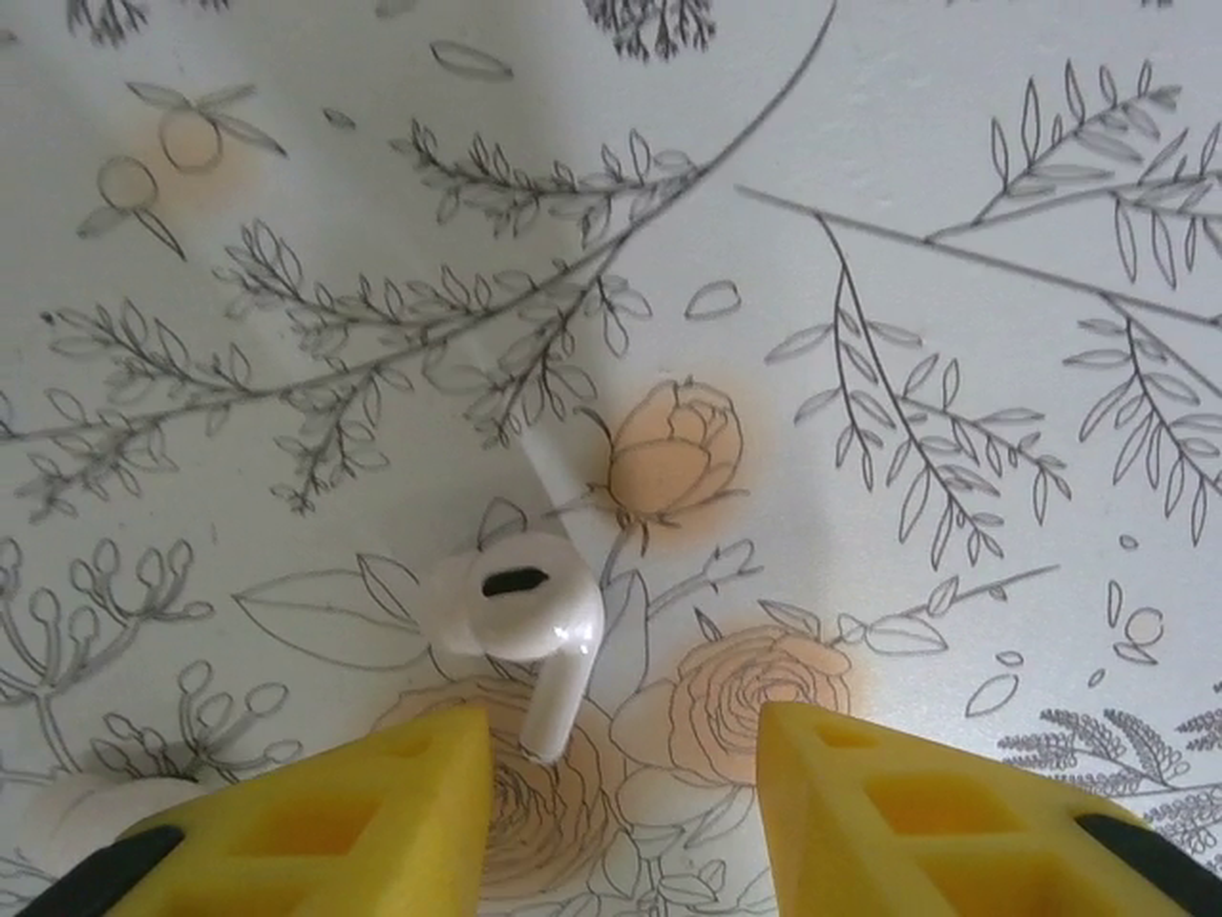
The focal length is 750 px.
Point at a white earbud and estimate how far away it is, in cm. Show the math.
Pixel: (512, 602)
Edge pixels: (465, 552), (585, 687)
Size in pixels = √((585 − 465)² + (687 − 552)²) = 181 px
True size ≈ 2.5 cm
Distance = focal length × true size ÷ size in pixels = 750 × 2.5 ÷ 181 = 10.4 cm
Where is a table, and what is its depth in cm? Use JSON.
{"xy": [953, 478], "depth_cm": 9.9}
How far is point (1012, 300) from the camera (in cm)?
9.4
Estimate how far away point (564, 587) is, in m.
0.097
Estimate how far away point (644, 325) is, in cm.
9.2
